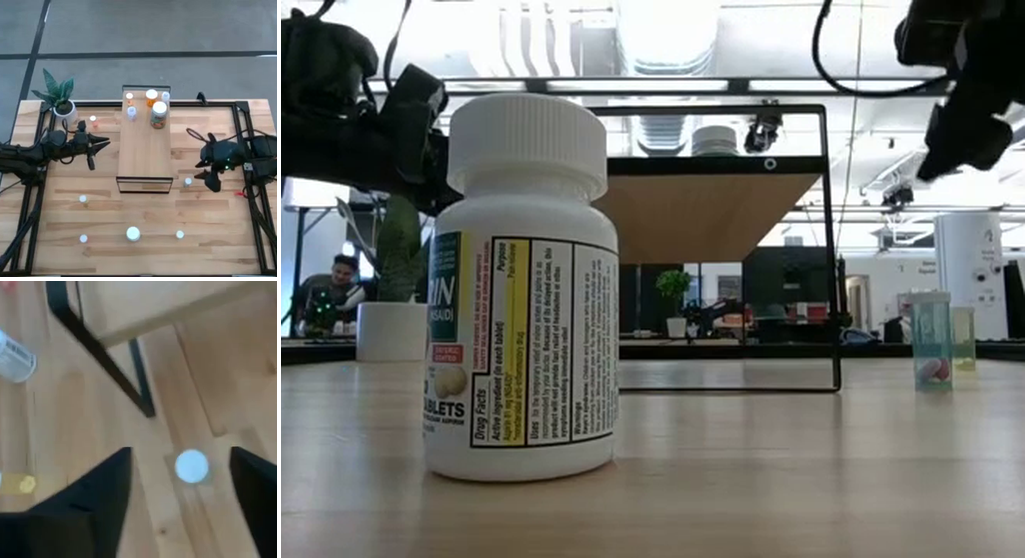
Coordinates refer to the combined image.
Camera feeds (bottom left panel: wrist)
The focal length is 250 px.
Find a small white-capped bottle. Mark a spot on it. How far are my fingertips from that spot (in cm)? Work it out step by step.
Where the fingertips would meet: at (184, 460), depth ~ 10.9 cm
Small white-capped bottle: at (191, 466), depth ~ 19.7 cm
Ahead = object depth - fingertip depth = 19.7 - 10.9 = 8.8 cm
Right of the fingertips ~ 1.4 cm
Down from the fingertips ~ 2.0 cm
Straight-line distance = sqrt(ahead**2 + right**2 + down**2) = sqrt(8.8**2 + 1.4**2 + 2.0**2) = 9.1 cm
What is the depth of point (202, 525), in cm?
24.0
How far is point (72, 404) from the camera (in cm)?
32.1
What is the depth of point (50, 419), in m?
0.324
